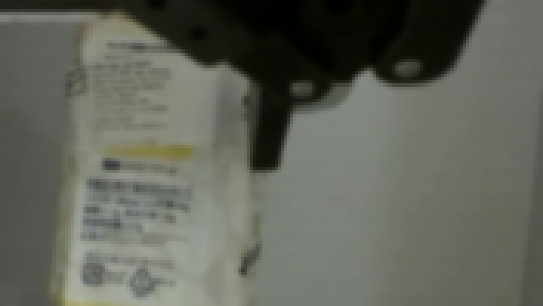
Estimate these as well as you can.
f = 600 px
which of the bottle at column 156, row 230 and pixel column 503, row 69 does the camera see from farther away Pixel column 503, row 69.
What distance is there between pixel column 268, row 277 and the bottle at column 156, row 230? 286 mm.
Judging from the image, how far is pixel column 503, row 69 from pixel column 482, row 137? 53 mm.
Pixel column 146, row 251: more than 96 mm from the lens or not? Yes.
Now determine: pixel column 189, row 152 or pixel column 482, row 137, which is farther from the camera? Pixel column 482, row 137.
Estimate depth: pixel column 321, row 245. 451 mm.
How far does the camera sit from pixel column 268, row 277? 443 mm.
